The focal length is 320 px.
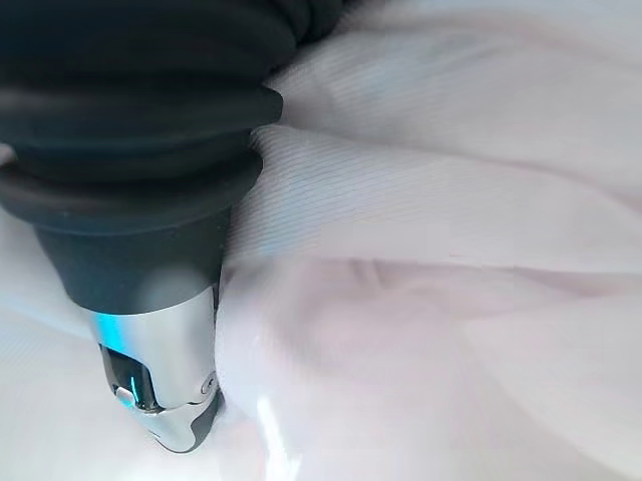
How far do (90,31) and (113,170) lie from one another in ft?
0.076

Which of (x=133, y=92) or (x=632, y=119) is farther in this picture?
(x=632, y=119)

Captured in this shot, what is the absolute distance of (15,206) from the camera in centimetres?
6.5

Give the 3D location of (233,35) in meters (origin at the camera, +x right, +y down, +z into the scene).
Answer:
(-0.014, -0.043, 0.062)

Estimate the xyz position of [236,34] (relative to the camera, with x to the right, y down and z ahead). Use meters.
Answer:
(-0.014, -0.043, 0.062)

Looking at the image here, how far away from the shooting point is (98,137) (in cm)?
5.6

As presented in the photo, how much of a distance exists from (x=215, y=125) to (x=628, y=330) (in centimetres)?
12.2

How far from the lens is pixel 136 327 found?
86mm

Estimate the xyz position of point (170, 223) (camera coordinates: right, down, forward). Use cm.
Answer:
(-3.0, -0.7, 6.9)

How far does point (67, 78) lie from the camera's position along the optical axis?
0.168 feet

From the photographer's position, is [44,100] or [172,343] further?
[172,343]

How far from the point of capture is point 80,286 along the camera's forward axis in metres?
0.079

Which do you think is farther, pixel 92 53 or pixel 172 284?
pixel 172 284

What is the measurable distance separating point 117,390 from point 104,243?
0.056 metres

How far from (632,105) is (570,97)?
0.018 meters

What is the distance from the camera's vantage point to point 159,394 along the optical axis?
0.099m

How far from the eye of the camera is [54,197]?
0.207 feet

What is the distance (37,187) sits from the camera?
6.4 centimetres

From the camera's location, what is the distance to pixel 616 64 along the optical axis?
0.261 feet

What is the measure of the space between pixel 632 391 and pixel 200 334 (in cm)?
12.9

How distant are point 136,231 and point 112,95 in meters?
0.027
